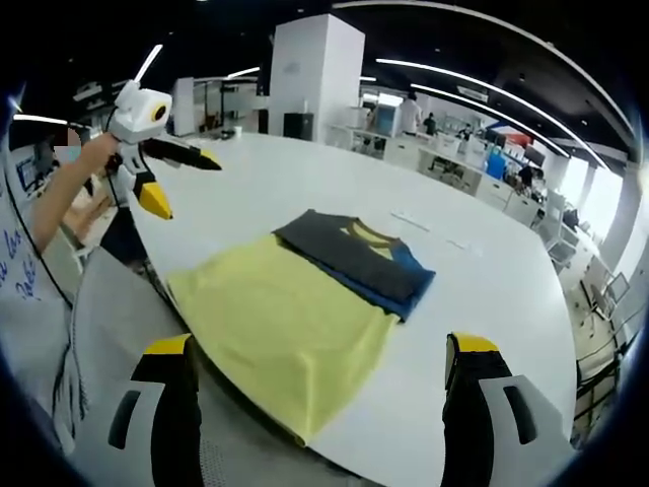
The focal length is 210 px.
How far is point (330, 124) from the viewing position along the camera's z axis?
274.9cm

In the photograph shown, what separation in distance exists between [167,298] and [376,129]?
8.632ft

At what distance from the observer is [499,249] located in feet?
1.720

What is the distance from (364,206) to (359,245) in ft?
0.679

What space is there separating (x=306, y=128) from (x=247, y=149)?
5.768 ft

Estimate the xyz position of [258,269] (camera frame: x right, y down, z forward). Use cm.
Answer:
(-11.5, 4.4, 38.0)

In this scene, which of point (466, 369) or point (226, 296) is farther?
point (226, 296)

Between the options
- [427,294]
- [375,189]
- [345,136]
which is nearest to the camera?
[427,294]

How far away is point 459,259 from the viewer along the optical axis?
46.2 cm

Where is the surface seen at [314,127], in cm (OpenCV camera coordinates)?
(-8.3, -161.6, 263.5)

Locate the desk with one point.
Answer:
(507, 294)

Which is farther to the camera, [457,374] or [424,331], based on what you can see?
[424,331]

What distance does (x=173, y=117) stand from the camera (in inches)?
162.81

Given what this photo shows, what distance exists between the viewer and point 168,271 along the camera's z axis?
346 millimetres

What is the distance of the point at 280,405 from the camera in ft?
0.646

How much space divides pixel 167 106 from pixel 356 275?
40.9 centimetres

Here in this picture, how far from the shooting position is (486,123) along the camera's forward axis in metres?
3.815

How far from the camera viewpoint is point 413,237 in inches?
20.42
